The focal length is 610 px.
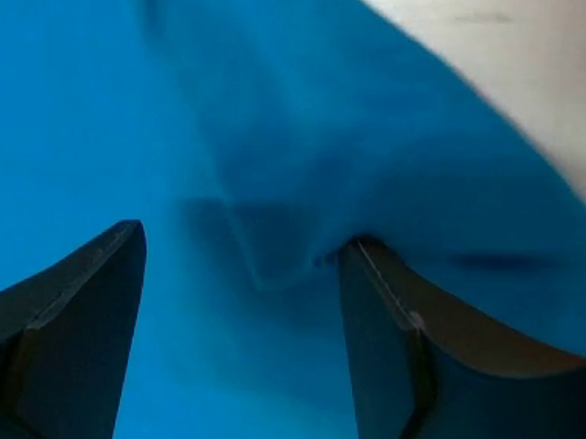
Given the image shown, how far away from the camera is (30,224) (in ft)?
0.599

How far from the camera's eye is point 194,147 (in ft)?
0.498

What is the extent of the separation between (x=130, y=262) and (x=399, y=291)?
51 mm

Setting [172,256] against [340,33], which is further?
[172,256]

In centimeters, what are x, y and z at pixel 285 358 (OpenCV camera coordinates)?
(-0.2, 3.9, 17.4)

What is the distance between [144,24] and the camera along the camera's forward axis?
14.2 centimetres

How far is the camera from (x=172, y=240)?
0.167 m

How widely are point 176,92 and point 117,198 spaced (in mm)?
38

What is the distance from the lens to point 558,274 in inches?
5.47

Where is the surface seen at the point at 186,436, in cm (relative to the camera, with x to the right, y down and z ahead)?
(-3.4, 7.0, 20.0)

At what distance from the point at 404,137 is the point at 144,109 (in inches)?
2.57

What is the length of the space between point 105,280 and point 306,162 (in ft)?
0.187

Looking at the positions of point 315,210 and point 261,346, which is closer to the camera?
point 315,210

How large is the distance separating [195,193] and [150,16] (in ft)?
0.150

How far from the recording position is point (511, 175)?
0.436 feet

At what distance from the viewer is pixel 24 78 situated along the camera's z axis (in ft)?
0.527

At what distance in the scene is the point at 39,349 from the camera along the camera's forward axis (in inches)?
2.98

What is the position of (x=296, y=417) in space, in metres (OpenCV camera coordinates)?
(0.001, 0.058, 0.183)

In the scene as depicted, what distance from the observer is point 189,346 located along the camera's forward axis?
7.19 inches

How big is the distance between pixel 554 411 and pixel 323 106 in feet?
0.341

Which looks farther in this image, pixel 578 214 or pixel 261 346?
pixel 261 346
